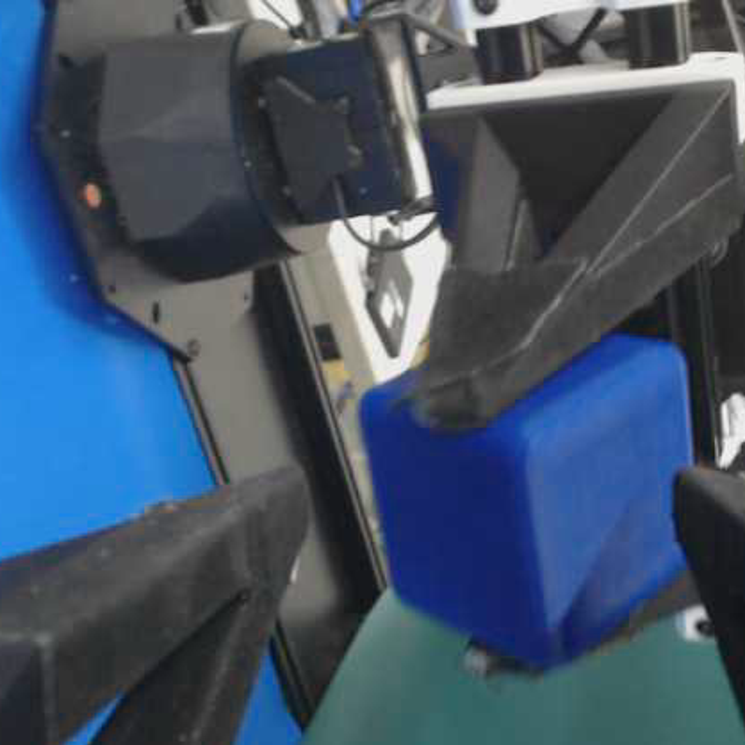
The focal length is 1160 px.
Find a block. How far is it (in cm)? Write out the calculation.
Location: (532, 492)
Edge pixels: (524, 400), (571, 657)
Apparent size = sqrt((571 - 524)**2 + (657 - 400)**2) = 261 px
Physical size ~ 4.1 cm
Distance from the camera = focal length * physical size / apparent size = 1160 * 4.1 / 261 = 18.2 cm
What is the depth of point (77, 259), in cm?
55.6
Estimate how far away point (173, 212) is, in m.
0.569
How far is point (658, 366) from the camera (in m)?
0.190
